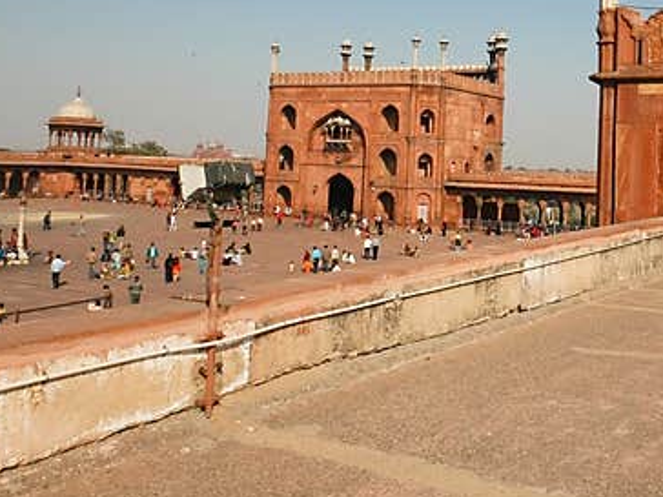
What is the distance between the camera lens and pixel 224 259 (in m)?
34.7

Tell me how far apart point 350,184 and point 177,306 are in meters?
34.5

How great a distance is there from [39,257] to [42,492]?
3503 cm

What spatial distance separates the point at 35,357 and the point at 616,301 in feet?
24.7

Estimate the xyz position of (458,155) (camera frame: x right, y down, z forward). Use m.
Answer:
(8.80, -6.41, 54.93)

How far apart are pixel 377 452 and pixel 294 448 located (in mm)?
478

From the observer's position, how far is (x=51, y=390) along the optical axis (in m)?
4.60

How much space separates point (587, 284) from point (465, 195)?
44.1 metres

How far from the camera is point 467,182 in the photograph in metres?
52.6

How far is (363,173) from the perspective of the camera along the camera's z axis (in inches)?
2236

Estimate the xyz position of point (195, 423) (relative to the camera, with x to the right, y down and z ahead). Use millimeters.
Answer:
(-748, 1014, 5259)

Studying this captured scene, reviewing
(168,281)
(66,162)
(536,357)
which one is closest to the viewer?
(536,357)

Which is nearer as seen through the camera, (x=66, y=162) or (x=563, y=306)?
(x=563, y=306)

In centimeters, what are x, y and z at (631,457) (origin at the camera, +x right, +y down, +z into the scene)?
(174, 122, 456)

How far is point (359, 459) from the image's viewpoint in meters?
4.70

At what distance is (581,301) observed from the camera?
10.0m

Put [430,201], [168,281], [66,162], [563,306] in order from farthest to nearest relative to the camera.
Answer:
[66,162], [430,201], [168,281], [563,306]

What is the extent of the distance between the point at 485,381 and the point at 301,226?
4881cm

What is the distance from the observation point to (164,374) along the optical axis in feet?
17.0

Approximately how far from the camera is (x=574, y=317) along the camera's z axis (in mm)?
9036

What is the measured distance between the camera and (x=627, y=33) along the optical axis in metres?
15.7

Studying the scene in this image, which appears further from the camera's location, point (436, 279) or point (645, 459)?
point (436, 279)
